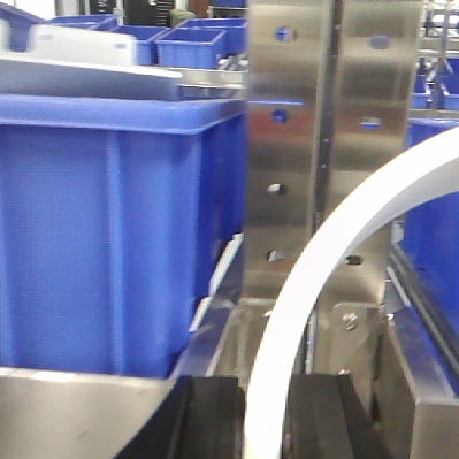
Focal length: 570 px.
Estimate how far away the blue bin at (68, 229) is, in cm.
32.8
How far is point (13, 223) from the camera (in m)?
0.307
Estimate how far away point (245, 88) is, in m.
0.357
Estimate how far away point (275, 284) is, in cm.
40.8
